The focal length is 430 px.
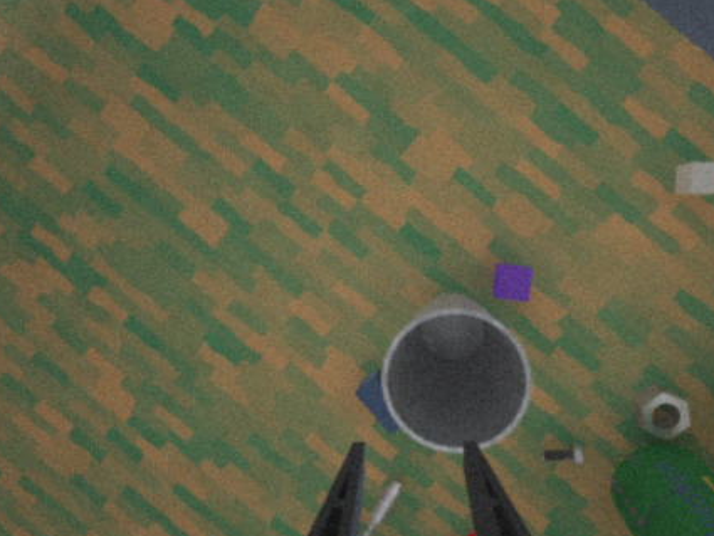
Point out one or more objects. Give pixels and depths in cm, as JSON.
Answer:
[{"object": "cup", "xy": [456, 377], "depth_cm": 30.1}, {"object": "cube", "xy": [513, 283], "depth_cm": 29.5}, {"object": "plug", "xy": [382, 508], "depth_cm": 34.6}, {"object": "block", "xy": [375, 400], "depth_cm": 33.0}, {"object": "nut", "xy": [669, 419], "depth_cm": 29.7}, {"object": "bolt", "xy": [565, 454], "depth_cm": 31.4}]

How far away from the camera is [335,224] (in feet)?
1.123

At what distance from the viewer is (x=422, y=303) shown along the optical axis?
334 mm

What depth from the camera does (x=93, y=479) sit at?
414 mm

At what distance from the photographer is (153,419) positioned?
0.395 meters

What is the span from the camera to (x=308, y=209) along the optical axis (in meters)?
0.346

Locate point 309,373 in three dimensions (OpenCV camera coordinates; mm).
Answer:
(-35, 87, 361)

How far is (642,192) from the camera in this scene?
291 mm

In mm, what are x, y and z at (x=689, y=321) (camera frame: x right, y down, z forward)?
(252, 41, 293)

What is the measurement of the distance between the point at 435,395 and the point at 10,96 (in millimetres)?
413

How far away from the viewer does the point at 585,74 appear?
11.45 inches

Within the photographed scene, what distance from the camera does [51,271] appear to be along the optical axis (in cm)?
39.9
